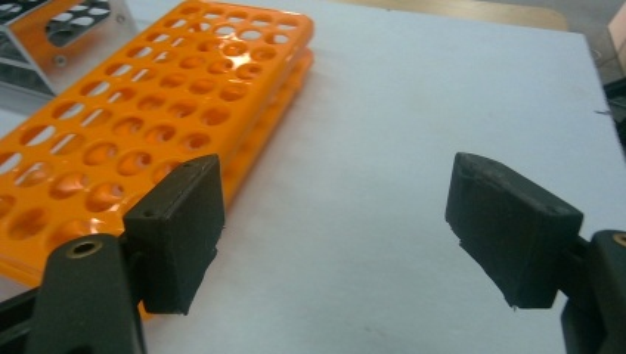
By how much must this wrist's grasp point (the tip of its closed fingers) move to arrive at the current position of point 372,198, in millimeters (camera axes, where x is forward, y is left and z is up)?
(94, -30, -7)

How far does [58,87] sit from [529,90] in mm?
385

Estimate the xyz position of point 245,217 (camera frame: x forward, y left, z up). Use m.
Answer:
(0.200, 0.041, -0.025)

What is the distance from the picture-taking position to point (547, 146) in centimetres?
22.8

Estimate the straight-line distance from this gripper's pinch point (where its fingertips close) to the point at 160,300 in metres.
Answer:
0.06

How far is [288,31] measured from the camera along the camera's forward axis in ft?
0.80

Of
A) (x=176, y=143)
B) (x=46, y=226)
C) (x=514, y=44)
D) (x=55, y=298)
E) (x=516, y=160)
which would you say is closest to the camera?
(x=55, y=298)

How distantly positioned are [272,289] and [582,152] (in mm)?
231

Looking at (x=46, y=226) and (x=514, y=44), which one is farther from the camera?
(x=514, y=44)

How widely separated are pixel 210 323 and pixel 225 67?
6.32 inches

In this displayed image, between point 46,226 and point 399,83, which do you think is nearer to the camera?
point 46,226

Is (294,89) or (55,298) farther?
(294,89)

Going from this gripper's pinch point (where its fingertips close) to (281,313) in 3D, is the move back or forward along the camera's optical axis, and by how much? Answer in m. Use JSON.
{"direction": "forward", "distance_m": 0.051}

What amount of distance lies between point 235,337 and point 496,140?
21.6cm

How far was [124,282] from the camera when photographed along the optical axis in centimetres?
5.7

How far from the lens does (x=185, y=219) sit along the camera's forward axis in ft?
0.24

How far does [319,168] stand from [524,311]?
0.461 ft

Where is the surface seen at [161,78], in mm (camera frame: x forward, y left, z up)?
(211, 99, 65)

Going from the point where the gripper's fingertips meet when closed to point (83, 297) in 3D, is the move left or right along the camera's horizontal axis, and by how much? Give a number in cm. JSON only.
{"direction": "left", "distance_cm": 4.7}

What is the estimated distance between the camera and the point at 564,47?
30.4 centimetres

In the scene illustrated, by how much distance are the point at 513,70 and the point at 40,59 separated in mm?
385

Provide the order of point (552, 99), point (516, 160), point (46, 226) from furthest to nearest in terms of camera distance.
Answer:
point (552, 99), point (516, 160), point (46, 226)

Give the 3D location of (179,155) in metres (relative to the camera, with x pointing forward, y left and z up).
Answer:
(0.168, 0.070, 0.011)

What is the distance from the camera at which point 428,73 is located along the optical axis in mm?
288

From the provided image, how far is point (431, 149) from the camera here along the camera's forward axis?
23.1 centimetres

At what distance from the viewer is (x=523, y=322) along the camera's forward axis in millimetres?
158

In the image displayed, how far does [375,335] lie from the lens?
0.16m
